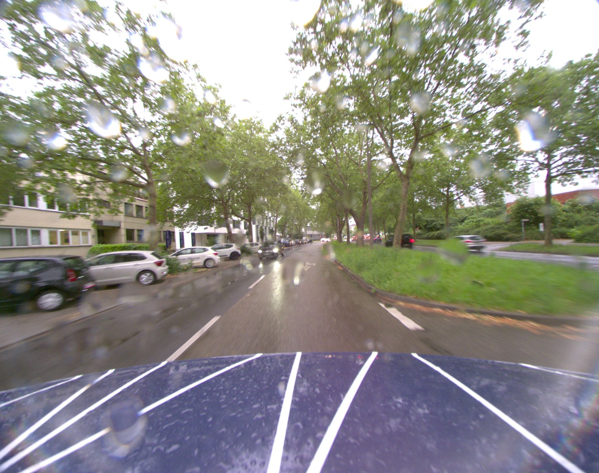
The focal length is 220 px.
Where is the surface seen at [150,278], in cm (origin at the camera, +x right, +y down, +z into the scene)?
(-601, 170, 901)

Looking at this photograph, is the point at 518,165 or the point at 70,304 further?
the point at 518,165

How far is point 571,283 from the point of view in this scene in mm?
5827

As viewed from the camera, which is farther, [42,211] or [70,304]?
[42,211]

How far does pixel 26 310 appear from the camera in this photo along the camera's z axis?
223 inches

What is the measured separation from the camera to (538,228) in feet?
88.8

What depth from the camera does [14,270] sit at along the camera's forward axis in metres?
5.65

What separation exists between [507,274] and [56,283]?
1219 centimetres

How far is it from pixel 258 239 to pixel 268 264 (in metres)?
53.0

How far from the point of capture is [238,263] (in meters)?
17.7

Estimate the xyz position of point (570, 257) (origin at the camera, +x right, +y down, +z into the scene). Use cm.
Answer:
(1721, 134, 1424)

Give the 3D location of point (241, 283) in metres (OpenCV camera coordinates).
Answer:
(-2.31, 1.90, 8.99)

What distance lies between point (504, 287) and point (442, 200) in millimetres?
31075

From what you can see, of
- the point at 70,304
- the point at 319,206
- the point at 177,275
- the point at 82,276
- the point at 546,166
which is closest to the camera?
the point at 70,304

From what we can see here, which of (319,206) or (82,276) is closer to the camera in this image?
(82,276)

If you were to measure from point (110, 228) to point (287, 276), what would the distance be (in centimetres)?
2295

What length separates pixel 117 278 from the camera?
335 inches

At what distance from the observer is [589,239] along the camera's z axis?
1935 centimetres

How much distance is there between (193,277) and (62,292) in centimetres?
566

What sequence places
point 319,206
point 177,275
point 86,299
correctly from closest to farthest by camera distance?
point 86,299 < point 177,275 < point 319,206

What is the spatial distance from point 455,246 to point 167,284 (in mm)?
22988

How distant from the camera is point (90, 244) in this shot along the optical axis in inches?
818

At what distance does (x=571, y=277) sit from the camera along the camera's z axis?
6.41 meters
